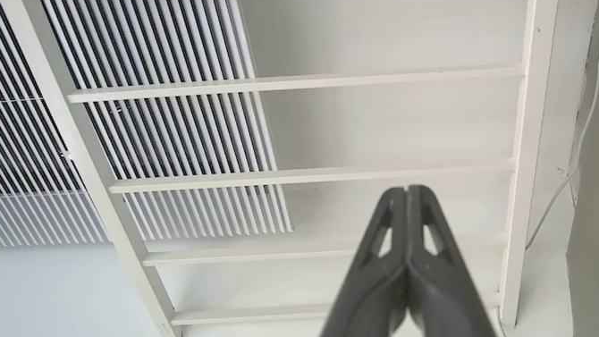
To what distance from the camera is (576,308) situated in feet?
3.17

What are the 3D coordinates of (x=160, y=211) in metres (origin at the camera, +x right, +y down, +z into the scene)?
(-0.325, 0.103, 1.139)

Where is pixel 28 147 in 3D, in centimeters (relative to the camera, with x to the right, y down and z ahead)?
(-67.2, -5.4, 124.8)

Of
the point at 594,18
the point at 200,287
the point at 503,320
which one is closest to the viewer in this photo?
the point at 594,18

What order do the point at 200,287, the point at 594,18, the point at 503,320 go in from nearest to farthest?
the point at 594,18 < the point at 503,320 < the point at 200,287

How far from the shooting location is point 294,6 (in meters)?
0.98

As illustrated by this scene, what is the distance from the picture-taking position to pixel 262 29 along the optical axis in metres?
1.02

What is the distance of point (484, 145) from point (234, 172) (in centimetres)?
61.4

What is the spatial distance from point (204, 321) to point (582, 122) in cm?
103.9

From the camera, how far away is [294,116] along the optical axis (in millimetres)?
1120

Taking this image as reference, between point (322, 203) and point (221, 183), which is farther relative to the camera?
point (322, 203)

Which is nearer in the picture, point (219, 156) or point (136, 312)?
point (219, 156)

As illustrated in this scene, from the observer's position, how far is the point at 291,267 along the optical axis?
1.17 metres

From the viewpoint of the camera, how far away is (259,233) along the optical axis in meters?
1.13

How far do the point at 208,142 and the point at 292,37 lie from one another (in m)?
0.30

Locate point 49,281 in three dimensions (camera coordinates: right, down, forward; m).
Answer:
(-0.683, 0.314, 1.369)

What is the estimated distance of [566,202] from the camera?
3.357 feet

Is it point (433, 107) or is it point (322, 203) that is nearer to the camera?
point (433, 107)

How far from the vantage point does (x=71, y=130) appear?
91.6 centimetres

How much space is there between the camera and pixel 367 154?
1.14 m

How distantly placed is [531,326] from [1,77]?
1.40 metres

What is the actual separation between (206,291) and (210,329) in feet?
0.33

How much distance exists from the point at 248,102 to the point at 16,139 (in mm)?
684
